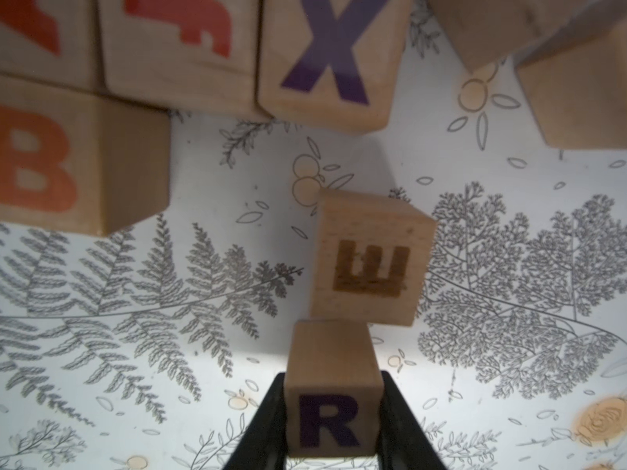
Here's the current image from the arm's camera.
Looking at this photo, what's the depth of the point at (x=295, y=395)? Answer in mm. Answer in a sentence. It's about 71 millimeters away.
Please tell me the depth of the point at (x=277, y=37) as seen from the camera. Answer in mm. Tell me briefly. Depth: 54 millimeters.
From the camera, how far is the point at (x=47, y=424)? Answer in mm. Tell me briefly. Somewhere near 119 millimeters.
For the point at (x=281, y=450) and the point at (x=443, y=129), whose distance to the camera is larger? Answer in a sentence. The point at (x=443, y=129) is more distant.
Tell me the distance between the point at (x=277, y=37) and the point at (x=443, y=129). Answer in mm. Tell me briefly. Close to 60 millimeters.
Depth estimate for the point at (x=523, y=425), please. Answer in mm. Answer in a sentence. Its depth is about 124 millimeters.
